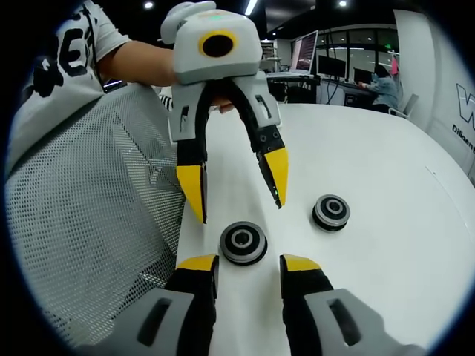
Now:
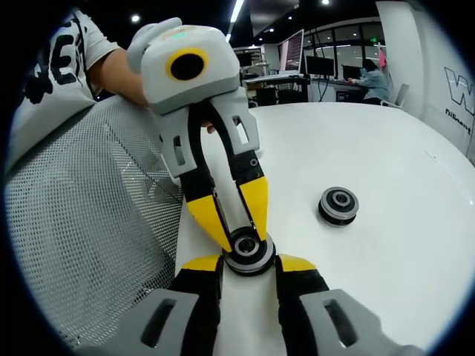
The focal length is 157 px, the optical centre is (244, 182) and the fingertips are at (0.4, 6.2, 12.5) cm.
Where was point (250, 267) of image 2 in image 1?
[244, 258]
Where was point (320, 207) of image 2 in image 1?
[314, 213]
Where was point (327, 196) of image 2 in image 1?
[321, 203]
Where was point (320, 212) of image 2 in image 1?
[313, 217]
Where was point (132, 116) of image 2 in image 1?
[141, 106]
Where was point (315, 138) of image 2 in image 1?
[318, 142]
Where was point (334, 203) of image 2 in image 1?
[327, 210]
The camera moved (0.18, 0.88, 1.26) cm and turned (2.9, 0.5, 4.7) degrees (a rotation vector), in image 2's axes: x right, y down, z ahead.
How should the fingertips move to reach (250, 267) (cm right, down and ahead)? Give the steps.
Match in image 1: (244, 258)
Lens distortion: small
With the camera's turn undone = (244, 258) rotated by (-2.9, -0.5, -4.7) degrees = (249, 268)
Disparity in x = 249 - 250 = -1 px, too small to triangulate
Depth: about 10.5 cm
Right of the camera: about 0.4 cm
Down from the camera: about 6.4 cm
Offset = (right, down, depth) - fingertips = (0.4, 6.4, 10.5) - (0.4, 6.2, 12.5) = (0.0, 0.2, -2.0) cm
Between the fingers? yes
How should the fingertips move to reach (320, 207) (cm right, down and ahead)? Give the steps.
Match in image 1: (314, 213)
Lens distortion: small
With the camera's turn undone = (314, 213) rotated by (-2.9, -0.5, -4.7) degrees = (316, 215)
Disparity in y = 215 - 207 = 8 px, too small to triangulate
Depth: about 14.1 cm
Right of the camera: about 7.5 cm
Down from the camera: about 2.5 cm
Offset = (right, down, depth) - fingertips = (7.5, 2.5, 14.1) - (0.4, 6.2, 12.5) = (7.1, -3.7, 1.6) cm
Between the fingers? no
